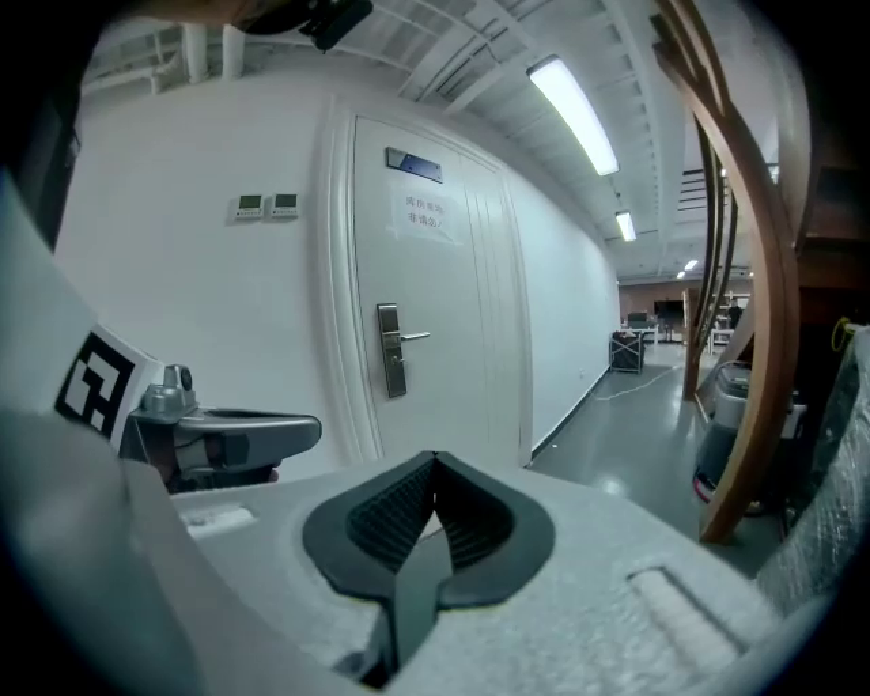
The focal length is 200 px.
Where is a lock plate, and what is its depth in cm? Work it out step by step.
Pixel: (393, 351)
Opposite edges: (386, 303), (398, 396)
Size in the image = √((398 - 386)² + (396 - 303)²) = 94 px
Actual size ≈ 32.5 cm
Depth = focal length · actual size / size in the image = 200 · 32.5 / 94 = 69.1 cm
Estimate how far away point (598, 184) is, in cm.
153.2
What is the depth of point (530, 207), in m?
1.241
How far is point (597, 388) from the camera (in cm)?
223.1
